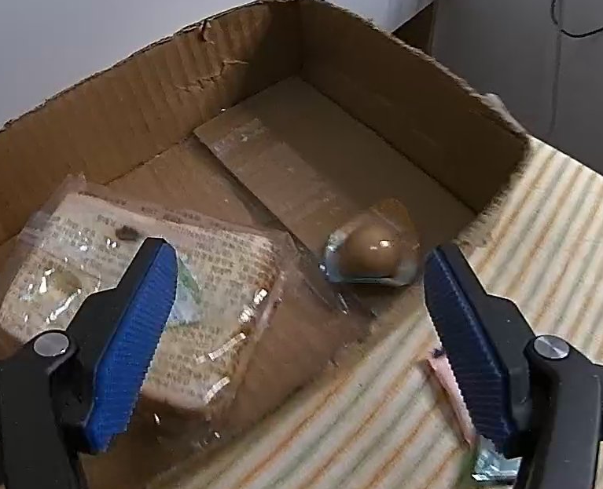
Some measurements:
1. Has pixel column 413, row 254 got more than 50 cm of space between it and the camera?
No.
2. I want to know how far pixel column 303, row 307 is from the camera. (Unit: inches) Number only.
8.4
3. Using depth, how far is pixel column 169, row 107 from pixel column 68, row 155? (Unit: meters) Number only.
0.062
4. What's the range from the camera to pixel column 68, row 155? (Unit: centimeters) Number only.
22.6
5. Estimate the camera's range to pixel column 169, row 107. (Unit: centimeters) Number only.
24.9
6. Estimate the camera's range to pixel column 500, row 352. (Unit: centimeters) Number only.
8.0
